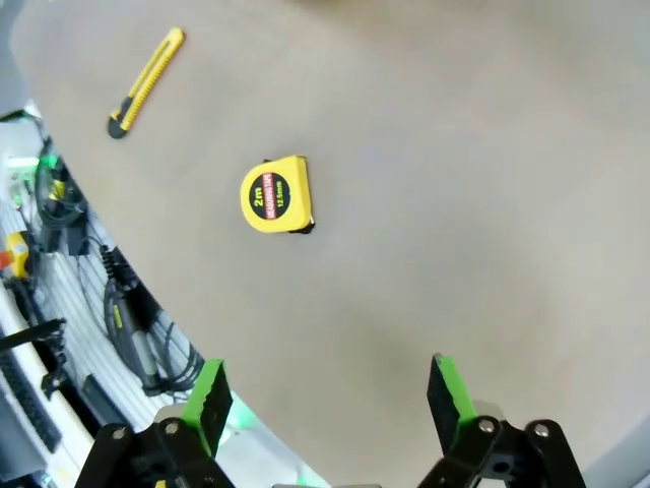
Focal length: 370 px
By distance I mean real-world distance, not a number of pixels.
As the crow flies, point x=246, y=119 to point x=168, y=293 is 19.7 cm.
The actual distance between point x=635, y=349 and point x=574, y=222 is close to 13.3 cm.
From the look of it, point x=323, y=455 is 33.5 cm from the camera.
